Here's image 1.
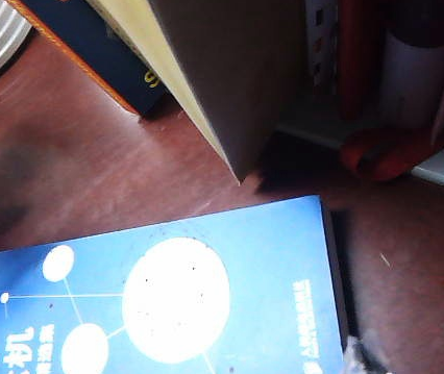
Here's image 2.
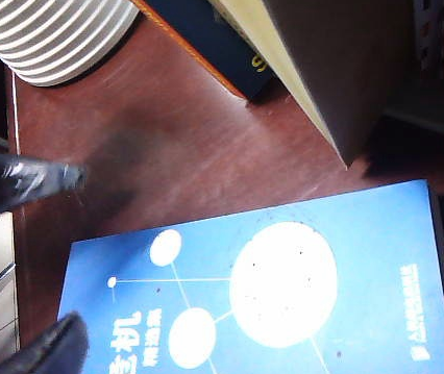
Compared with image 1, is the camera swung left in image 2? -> yes
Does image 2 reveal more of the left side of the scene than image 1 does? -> yes
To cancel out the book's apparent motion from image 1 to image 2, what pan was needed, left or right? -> right
